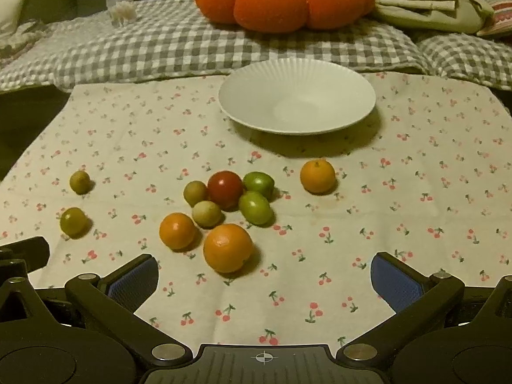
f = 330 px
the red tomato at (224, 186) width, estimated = 3.5 cm.
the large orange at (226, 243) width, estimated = 3.9 cm.
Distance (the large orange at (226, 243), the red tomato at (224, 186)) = 7.3 cm.
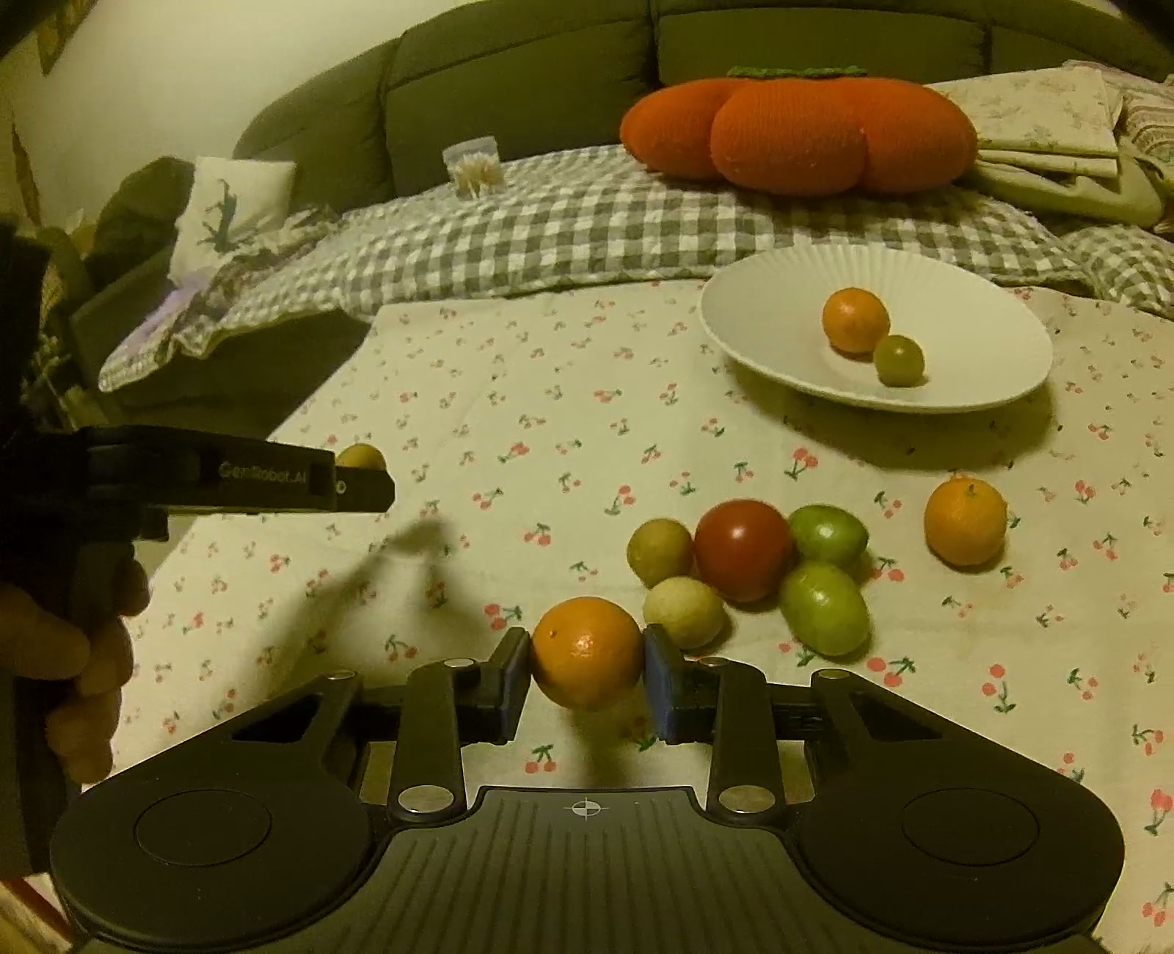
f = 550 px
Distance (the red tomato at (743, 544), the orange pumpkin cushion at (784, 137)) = 34.9 cm.
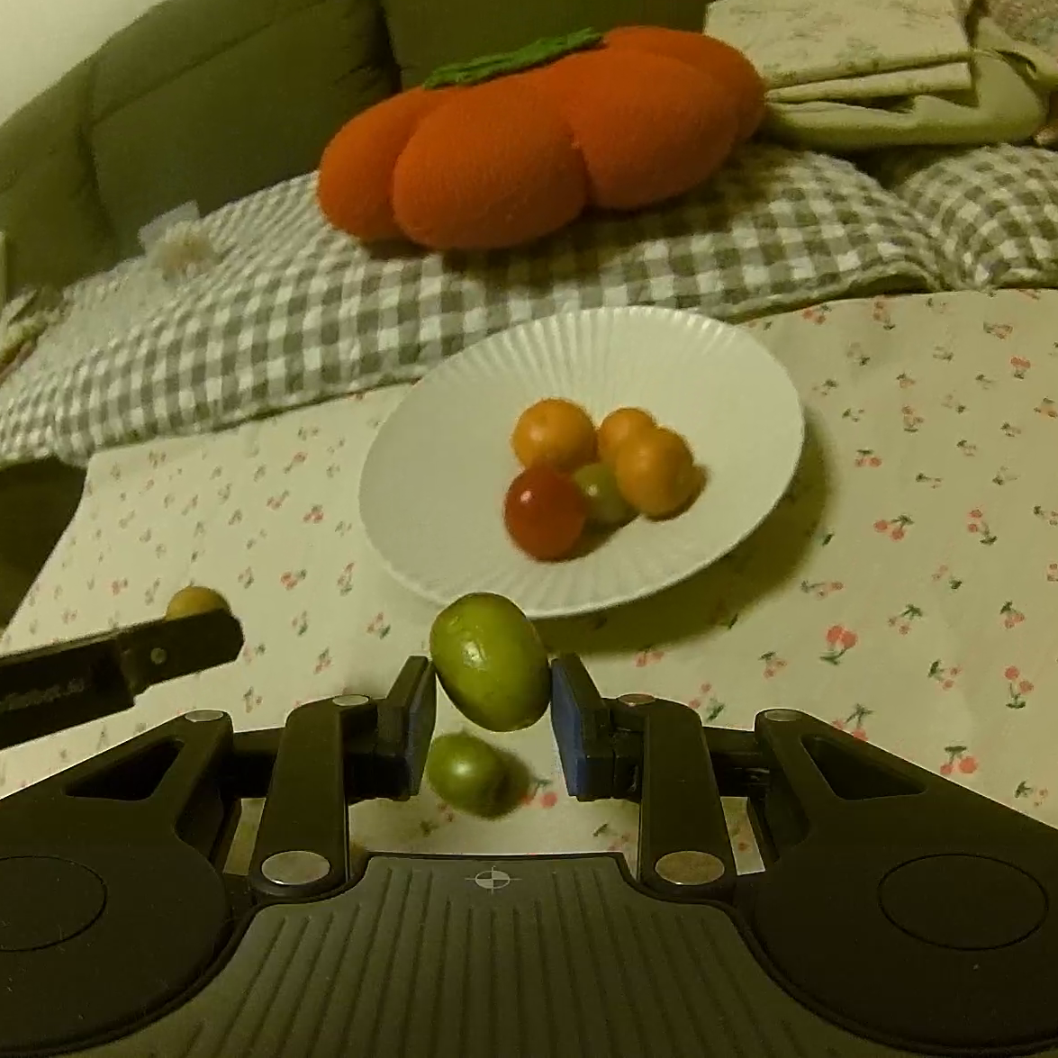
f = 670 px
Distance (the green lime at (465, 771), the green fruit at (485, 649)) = 10.9 cm.
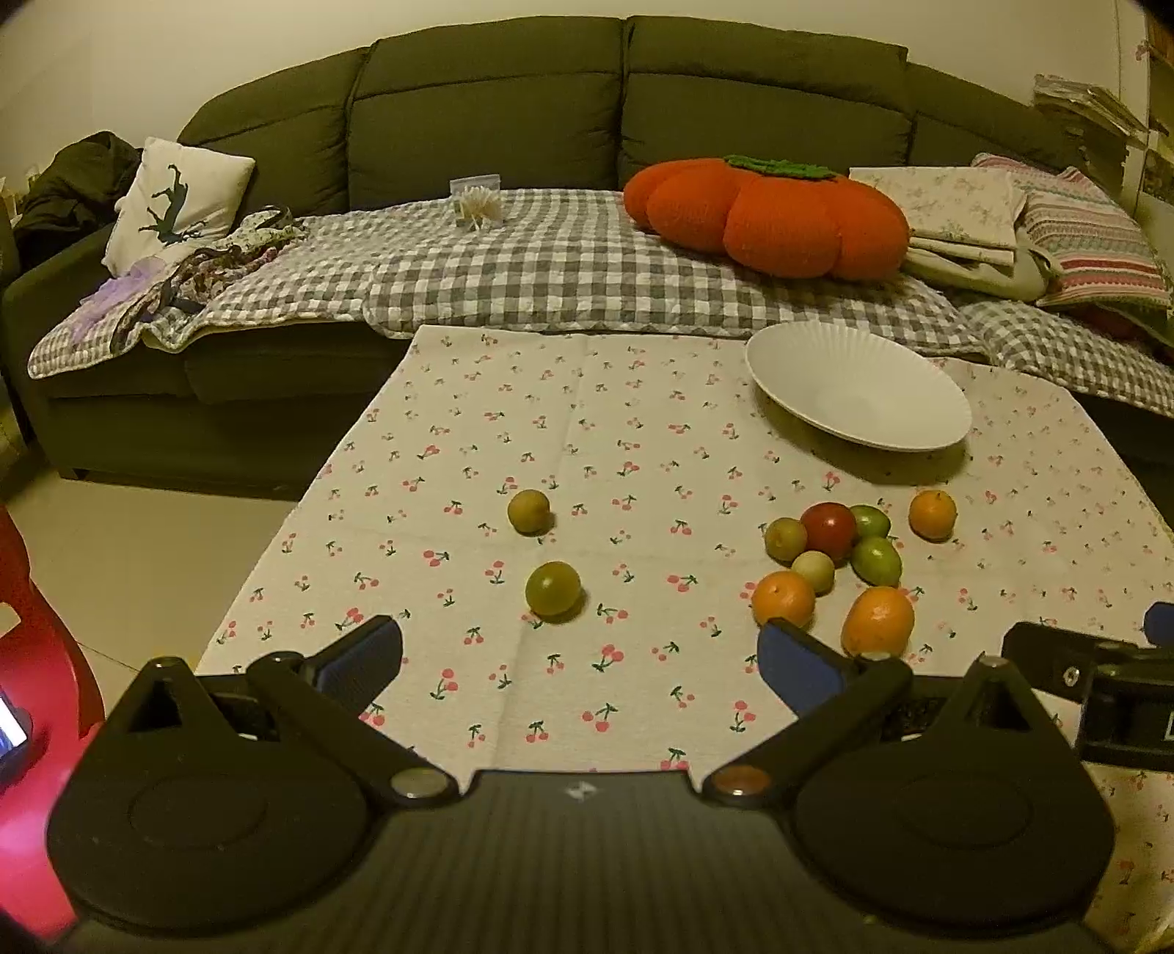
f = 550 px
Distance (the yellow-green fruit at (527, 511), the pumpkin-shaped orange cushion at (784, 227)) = 40.7 cm.
